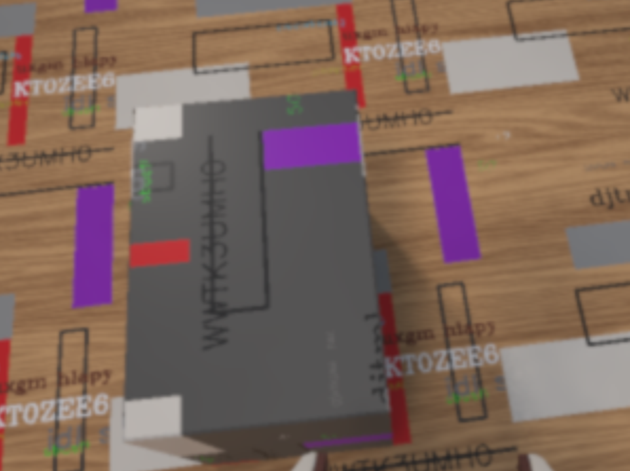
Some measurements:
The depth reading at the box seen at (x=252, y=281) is 19 cm.
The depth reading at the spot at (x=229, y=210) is 21 cm.
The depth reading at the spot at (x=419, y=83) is 33 cm.
